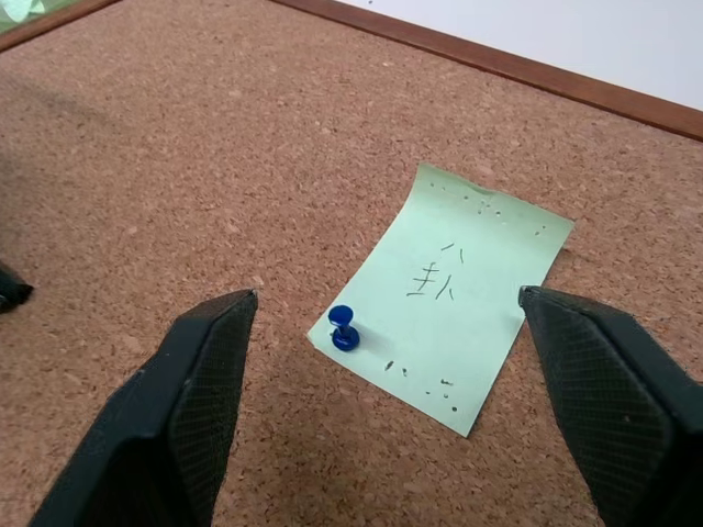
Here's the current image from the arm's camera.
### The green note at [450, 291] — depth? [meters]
0.131 m

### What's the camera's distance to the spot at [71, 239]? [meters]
0.152 m

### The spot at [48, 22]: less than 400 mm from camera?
Yes

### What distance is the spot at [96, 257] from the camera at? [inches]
5.8 in

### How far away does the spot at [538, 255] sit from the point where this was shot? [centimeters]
13.7 cm

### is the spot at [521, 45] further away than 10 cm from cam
Yes

